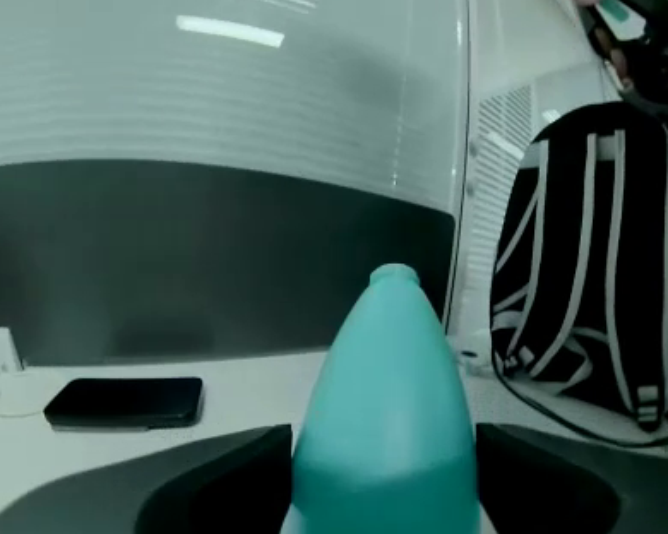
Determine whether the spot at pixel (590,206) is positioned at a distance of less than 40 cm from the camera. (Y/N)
Y
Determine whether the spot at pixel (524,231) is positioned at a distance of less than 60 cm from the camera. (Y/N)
Y
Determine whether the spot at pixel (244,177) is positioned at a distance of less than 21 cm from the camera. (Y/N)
N
